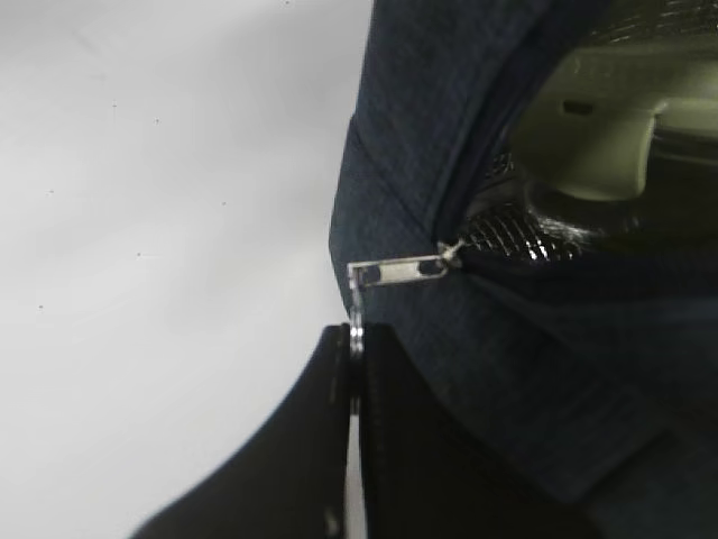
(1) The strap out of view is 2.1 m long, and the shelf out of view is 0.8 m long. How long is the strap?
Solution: 2.1 m
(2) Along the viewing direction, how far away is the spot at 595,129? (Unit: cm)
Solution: Approx. 15.7 cm
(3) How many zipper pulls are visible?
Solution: One
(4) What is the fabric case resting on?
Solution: A white surface with small black dots
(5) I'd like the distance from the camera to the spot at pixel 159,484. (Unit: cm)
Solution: Approx. 18.1 cm
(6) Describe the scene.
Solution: A dark blue fabric case or bag lies open on a white surface dotted with small black marks. A dark gripper is at the end of a metal zipper pull. Inside the case are mesh and a yellowish-green object.
